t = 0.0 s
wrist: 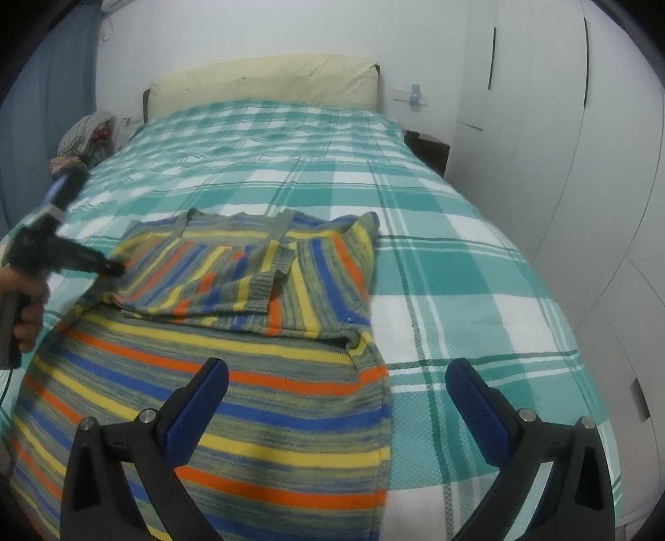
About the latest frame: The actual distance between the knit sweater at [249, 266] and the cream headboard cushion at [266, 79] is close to one hundred fifty-five centimetres.
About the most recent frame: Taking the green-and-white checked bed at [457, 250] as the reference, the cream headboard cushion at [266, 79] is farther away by eighty-four centimetres.
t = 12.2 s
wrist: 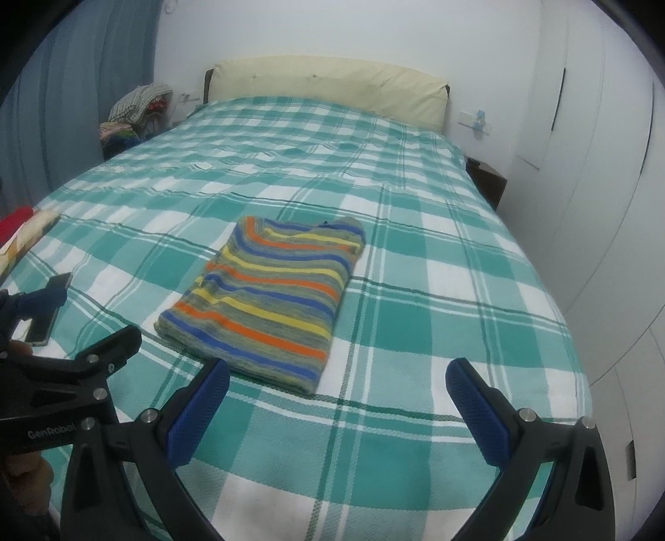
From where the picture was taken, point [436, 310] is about thirty-two centimetres away.
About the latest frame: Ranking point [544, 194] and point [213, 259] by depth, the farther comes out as point [544, 194].
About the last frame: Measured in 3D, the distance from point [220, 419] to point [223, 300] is thirteen centimetres.
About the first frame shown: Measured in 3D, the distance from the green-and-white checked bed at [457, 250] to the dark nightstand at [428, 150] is one hundred thirty-three centimetres.
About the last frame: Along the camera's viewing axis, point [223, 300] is twenty-seven centimetres out.
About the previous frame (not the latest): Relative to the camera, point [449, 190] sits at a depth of forty-six centimetres.
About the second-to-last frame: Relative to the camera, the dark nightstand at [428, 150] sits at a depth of one hundred thirty-one centimetres.
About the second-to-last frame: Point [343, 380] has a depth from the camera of seventeen centimetres.
